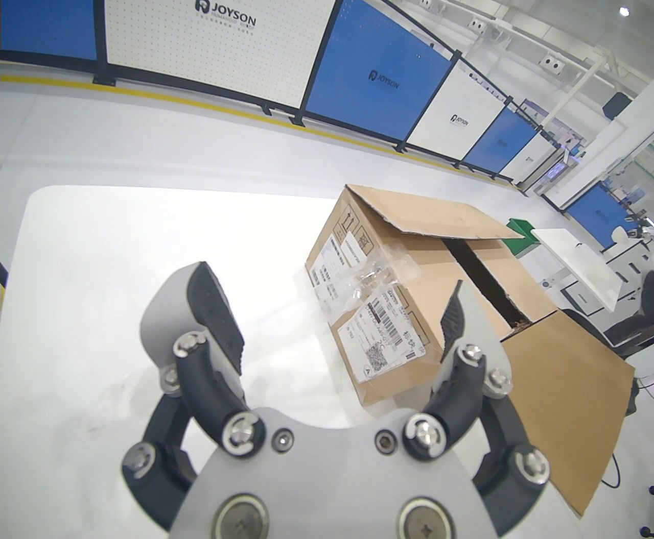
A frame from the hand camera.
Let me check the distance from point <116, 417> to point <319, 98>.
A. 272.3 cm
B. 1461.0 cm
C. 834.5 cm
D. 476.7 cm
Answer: A.
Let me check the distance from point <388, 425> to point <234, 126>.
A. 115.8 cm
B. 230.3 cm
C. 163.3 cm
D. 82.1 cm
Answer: B.
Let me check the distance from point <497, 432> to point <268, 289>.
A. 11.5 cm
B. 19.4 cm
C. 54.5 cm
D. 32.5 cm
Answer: D.
